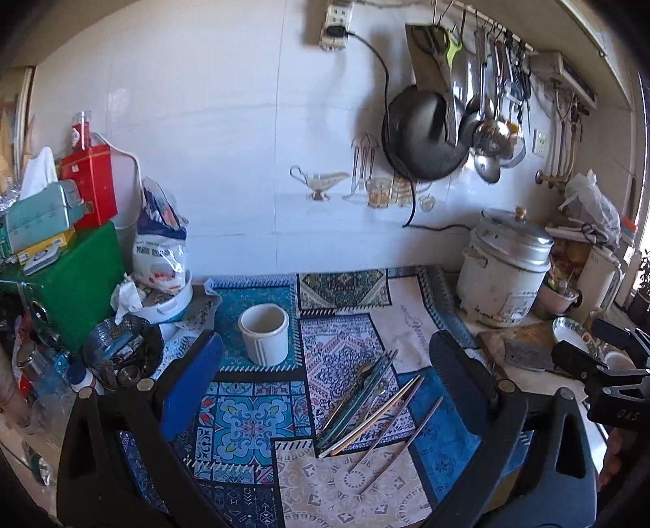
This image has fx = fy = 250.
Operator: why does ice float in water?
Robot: Ice is less dense than liquid water because its molecules freeze into a more open structure.
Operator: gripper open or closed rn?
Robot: It's open, with the two black jaws spread wide apart.
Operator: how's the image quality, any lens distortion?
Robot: It's reasonably bright and clear, with wide-angle distortion that bends the lines near the edges.
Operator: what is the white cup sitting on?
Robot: The white cup is on the blue patterned cloth.
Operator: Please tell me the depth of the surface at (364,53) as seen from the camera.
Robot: about 40.1 centimeters
